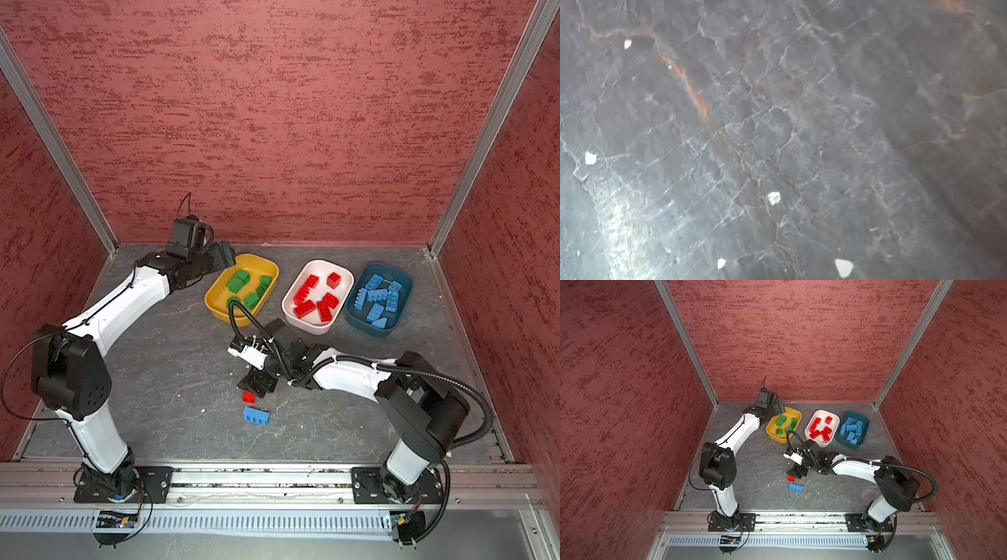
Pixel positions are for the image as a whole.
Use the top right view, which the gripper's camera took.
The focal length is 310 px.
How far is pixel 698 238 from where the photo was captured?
0.163 meters

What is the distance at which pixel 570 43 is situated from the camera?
0.208 metres

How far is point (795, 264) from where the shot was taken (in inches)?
6.32

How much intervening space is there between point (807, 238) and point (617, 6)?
0.663ft

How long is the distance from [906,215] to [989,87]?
0.287 feet

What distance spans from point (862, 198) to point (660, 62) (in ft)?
0.491

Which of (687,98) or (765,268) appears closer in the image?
(765,268)

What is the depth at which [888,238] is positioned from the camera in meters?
0.167

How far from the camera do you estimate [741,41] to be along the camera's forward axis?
0.209 m

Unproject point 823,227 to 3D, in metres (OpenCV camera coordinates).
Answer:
(0.020, 0.044, 0.168)

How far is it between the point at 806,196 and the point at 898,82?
0.086m

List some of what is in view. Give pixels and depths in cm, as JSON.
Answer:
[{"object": "grey table", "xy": [734, 105], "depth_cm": 19.2}]

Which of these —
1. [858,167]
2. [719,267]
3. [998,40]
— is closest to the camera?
[719,267]

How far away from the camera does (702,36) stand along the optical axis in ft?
0.690

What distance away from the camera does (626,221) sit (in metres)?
0.165

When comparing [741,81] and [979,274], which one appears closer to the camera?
[979,274]

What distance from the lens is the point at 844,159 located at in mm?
181

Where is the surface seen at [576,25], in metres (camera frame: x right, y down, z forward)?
(-0.152, -0.079, 0.213)
